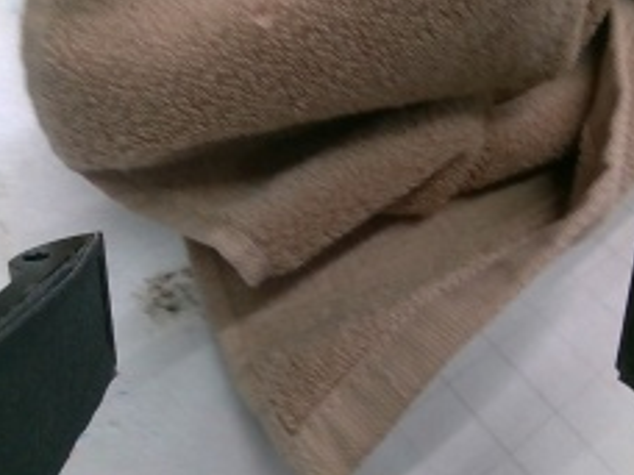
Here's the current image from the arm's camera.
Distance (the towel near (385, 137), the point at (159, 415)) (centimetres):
9
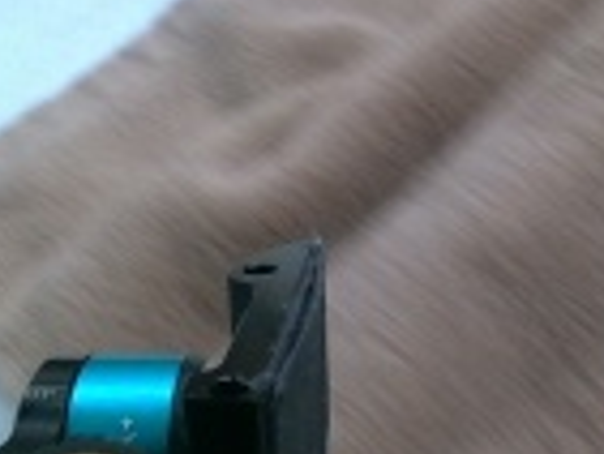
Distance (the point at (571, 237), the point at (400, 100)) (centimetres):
6
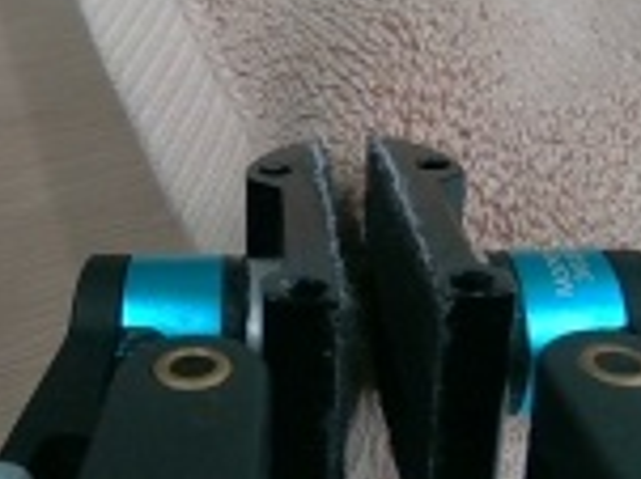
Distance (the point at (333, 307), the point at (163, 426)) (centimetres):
2
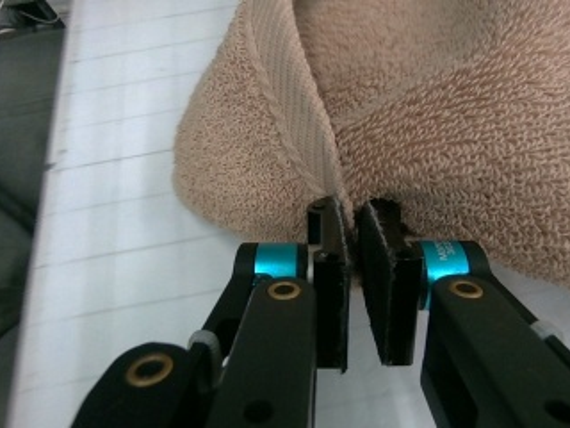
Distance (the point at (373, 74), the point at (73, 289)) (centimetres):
12
